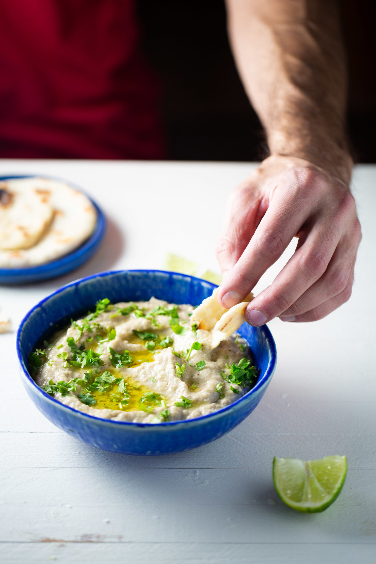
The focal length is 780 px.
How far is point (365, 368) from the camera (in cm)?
57.7
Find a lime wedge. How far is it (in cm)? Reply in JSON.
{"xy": [309, 482], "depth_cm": 47.1}
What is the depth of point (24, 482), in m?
0.478
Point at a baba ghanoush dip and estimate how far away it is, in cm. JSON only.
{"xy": [142, 363], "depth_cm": 52.2}
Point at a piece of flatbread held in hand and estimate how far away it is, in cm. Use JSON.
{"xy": [219, 317], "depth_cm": 53.3}
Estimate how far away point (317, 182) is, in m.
0.530
